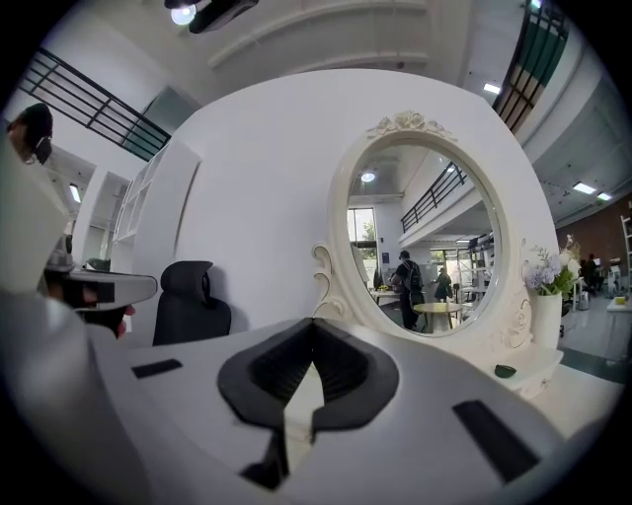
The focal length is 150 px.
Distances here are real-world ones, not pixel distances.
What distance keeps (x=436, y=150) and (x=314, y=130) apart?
1.588 ft

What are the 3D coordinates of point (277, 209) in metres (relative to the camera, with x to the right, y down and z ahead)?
(-0.136, -0.139, 0.519)

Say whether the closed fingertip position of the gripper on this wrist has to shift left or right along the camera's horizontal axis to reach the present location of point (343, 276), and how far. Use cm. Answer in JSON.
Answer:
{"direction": "right", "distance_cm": 6.7}

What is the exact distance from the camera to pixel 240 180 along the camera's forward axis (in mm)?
619

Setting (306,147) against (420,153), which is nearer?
(420,153)

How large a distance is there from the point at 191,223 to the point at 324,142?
818 mm

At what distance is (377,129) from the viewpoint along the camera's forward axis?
0.367 meters

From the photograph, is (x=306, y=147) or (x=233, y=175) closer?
(x=306, y=147)

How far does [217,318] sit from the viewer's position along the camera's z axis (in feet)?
1.354

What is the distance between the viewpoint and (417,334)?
273 millimetres

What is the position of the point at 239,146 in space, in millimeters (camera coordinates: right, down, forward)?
(-429, -572, 688)

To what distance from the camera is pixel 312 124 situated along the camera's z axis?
55.4 centimetres

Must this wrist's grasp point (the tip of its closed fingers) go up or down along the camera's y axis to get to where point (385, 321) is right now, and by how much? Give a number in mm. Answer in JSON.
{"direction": "down", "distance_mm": 102}

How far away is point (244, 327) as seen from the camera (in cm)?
47.3

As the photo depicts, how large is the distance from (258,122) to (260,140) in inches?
7.92

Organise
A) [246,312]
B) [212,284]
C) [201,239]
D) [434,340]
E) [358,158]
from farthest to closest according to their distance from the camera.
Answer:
[201,239] > [212,284] > [246,312] > [358,158] > [434,340]

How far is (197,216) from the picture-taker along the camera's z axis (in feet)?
2.269

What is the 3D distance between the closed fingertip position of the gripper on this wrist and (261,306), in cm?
43.2

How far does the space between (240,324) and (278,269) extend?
26.5 centimetres

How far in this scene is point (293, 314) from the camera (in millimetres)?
434

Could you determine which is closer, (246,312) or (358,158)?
(358,158)

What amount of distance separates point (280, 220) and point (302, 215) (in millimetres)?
82

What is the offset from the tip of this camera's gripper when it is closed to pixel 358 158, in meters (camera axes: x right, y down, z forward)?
(0.127, -0.303, 0.263)

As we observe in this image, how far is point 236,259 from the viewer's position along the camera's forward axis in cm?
53.9

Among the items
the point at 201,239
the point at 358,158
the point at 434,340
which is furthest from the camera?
the point at 201,239

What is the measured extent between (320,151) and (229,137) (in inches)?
28.13

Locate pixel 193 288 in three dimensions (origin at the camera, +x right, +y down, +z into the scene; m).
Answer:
(-0.438, 0.145, 0.434)
